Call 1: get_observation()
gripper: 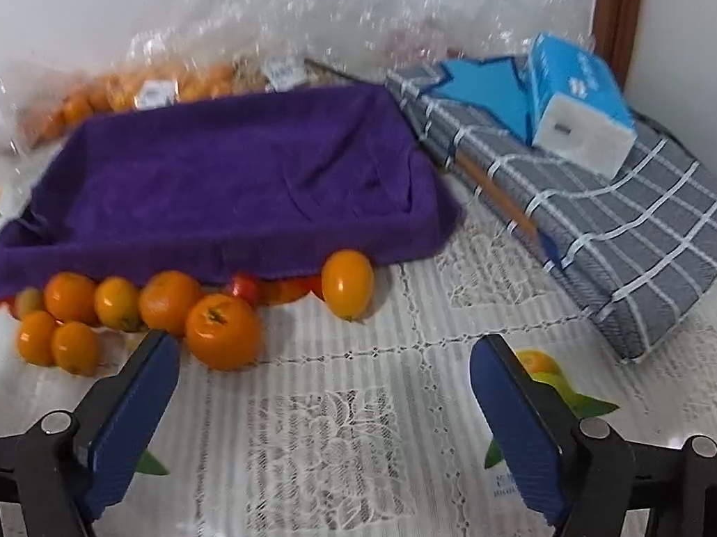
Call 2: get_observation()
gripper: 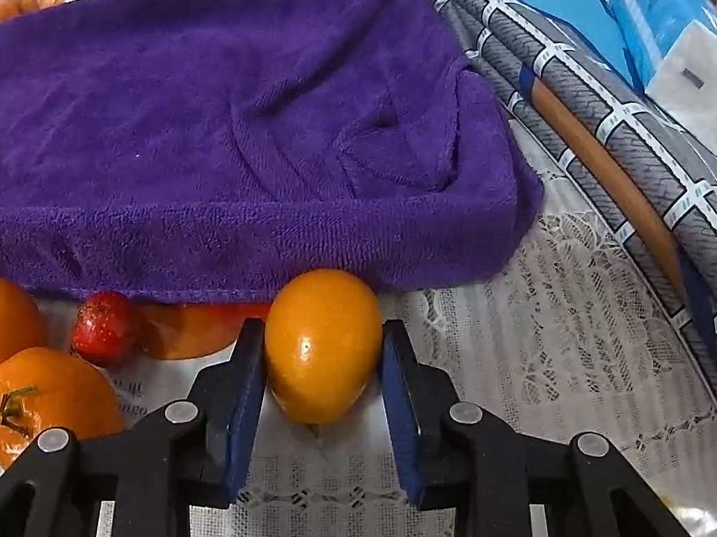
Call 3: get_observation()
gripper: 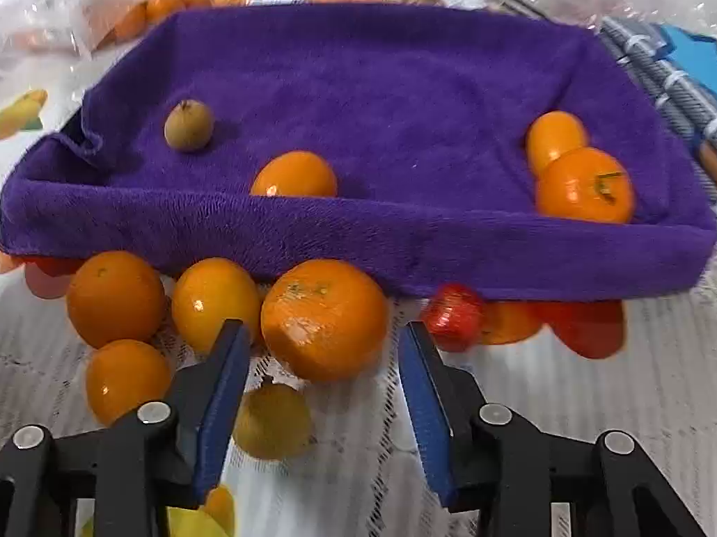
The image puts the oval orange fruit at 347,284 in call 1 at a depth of 245 millimeters.
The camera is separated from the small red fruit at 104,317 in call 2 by 111 millimeters.
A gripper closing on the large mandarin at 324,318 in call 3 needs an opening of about 42 millimeters.
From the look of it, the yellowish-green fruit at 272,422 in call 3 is 115 millimeters from the camera.
